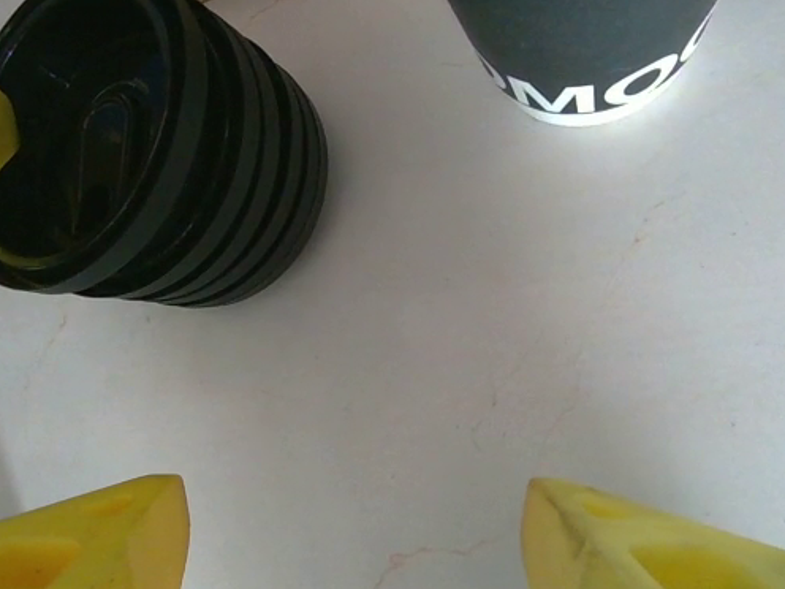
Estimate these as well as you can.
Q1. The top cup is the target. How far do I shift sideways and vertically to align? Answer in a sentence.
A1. Jog 4.6 centimetres right and 6.7 centimetres up.

